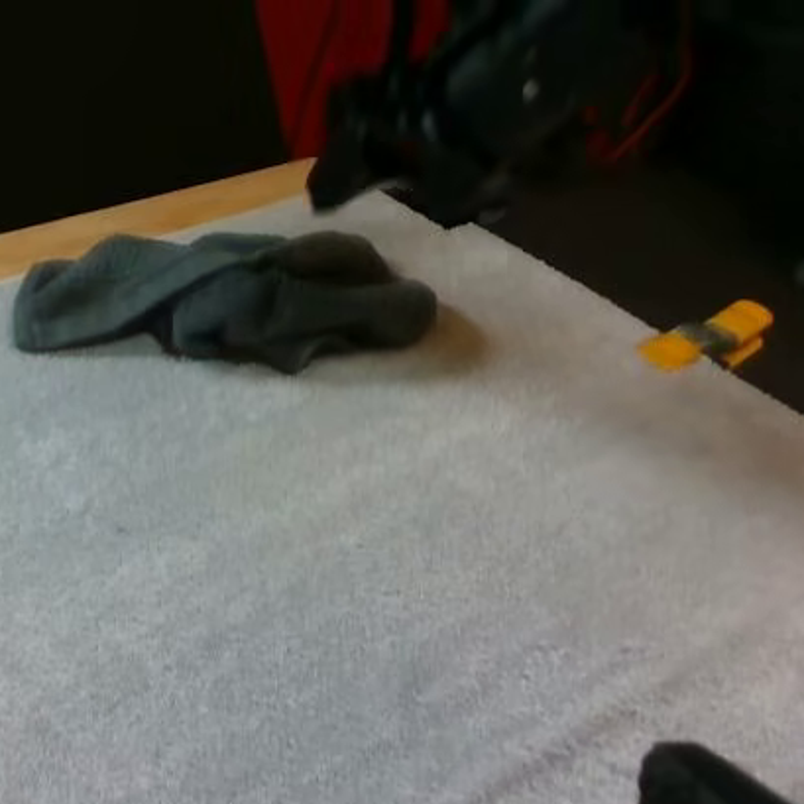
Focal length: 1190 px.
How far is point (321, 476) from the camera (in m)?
0.557
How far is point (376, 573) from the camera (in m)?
0.512
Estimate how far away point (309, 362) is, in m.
0.627
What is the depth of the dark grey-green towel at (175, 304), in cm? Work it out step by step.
True size ≈ 22.9 cm
Edge pixels: (14, 308), (434, 300)
Size in the image = √((434 − 14)² + (308 − 300)²) = 420 px
Distance from the camera = focal length × true size / size in the image = 1190 × 22.9 / 420 = 64.9 cm
